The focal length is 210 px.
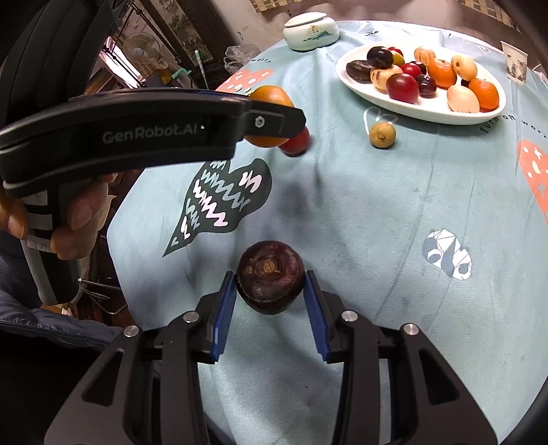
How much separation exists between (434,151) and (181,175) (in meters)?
0.333

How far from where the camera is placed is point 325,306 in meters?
0.083

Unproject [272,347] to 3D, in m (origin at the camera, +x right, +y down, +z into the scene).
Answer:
(0.001, 0.094, 0.140)

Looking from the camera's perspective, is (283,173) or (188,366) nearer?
(188,366)

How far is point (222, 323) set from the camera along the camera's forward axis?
0.079 meters

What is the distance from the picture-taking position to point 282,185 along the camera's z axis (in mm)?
207

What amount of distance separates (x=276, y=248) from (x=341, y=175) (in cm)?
10.7

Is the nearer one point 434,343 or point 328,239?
point 434,343

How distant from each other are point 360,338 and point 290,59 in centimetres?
50.6

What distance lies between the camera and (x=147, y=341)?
6.3 cm

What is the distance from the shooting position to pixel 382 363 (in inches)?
3.81

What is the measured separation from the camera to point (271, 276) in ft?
0.360

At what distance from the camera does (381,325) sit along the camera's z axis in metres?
0.117

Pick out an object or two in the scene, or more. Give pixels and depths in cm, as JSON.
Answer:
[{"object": "dark purple mangosteen-like fruit", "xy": [271, 276], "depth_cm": 11.0}]

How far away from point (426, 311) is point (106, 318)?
83.40 inches

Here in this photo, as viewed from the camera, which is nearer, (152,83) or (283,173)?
(283,173)

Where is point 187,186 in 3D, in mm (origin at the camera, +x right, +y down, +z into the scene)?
(-120, -52, 279)

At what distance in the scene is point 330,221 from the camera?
0.554 ft
